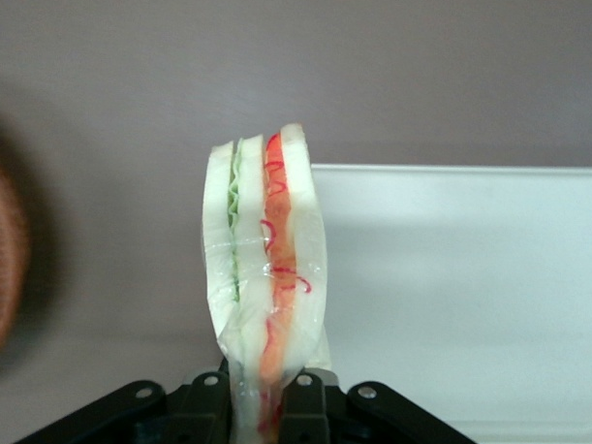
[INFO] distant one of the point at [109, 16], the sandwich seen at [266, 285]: the point at [109, 16]
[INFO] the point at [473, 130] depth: 320 mm
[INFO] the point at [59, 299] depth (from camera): 339 mm
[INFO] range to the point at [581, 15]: 308 mm
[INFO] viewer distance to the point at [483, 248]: 335 mm
